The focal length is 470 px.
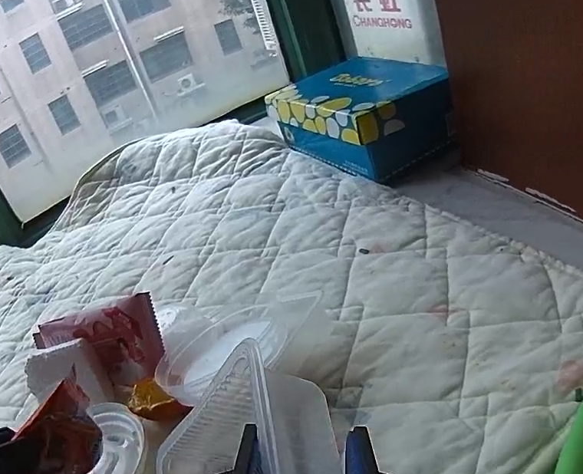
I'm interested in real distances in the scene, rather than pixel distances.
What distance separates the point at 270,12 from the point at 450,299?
68.9 centimetres

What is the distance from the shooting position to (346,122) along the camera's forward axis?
0.463 meters

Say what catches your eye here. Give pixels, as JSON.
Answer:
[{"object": "clear tray", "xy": [271, 432]}]

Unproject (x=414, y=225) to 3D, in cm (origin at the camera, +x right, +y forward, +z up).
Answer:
(10.7, 40.4, 1.2)

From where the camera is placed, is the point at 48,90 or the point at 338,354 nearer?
the point at 338,354

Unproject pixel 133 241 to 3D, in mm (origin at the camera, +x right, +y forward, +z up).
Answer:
(-196, 566, -1)

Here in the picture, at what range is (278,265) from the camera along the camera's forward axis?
0.421 metres

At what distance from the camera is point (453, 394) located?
0.256m

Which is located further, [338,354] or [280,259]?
[280,259]

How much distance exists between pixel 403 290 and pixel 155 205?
400 mm

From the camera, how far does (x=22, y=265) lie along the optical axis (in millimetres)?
609

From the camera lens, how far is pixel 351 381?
0.290 metres

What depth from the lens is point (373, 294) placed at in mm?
351

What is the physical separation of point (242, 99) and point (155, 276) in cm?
49.3

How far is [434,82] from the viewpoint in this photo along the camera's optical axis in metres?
0.476

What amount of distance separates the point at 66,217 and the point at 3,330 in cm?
24.0

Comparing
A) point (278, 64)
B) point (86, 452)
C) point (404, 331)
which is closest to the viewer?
point (86, 452)

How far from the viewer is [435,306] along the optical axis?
32.1cm
